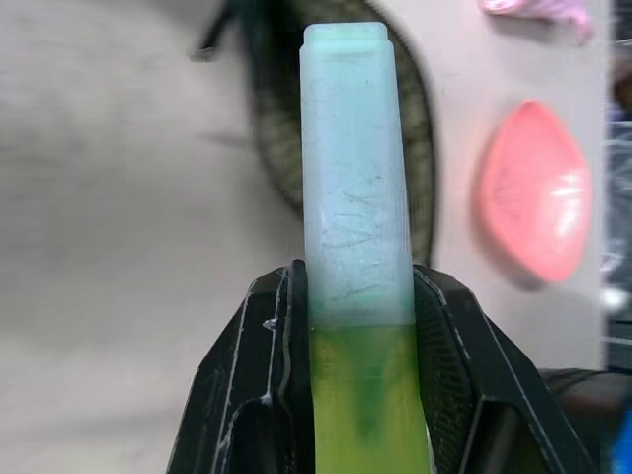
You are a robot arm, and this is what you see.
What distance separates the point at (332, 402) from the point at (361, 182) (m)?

0.050

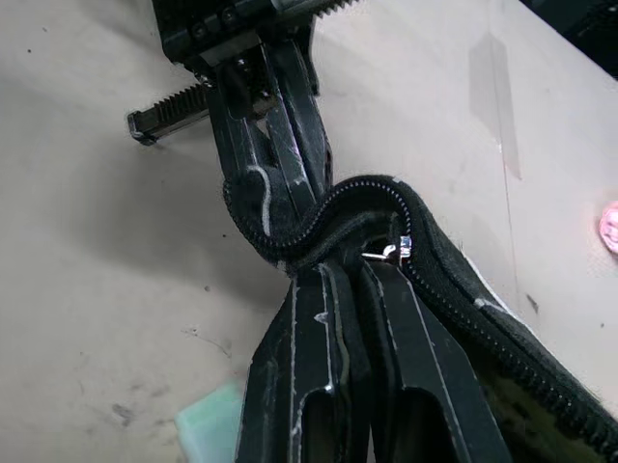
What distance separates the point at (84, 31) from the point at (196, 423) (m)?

0.177

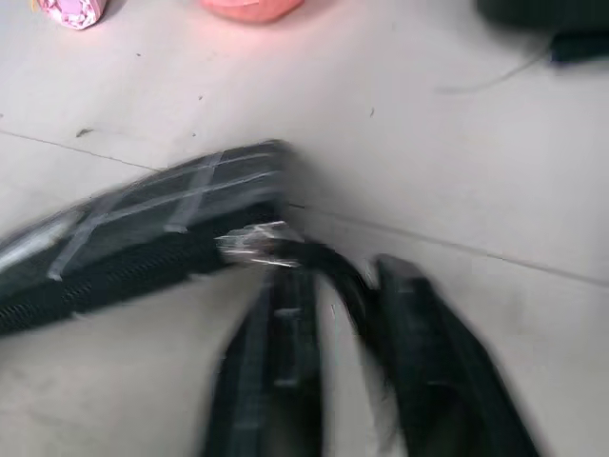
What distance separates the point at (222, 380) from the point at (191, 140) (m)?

0.203

